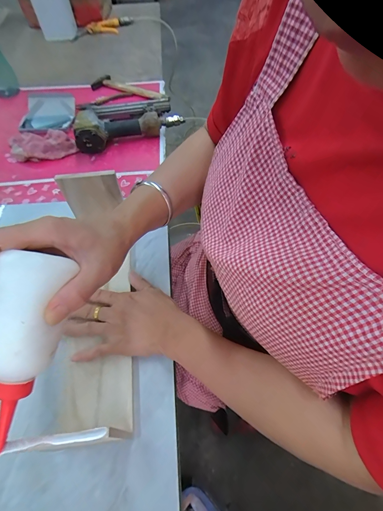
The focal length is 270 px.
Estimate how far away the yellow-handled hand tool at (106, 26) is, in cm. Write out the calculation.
Opposite edges: (85, 26), (133, 23)
True size parallel to the image plane: about 19.0 cm
Size in pixels = sqrt((133 - 85)^2 + (26 - 23)^2) = 48 px
Depth = focal length * true size / size in pixels = 270 * 19.0 / 48 = 106.9 cm
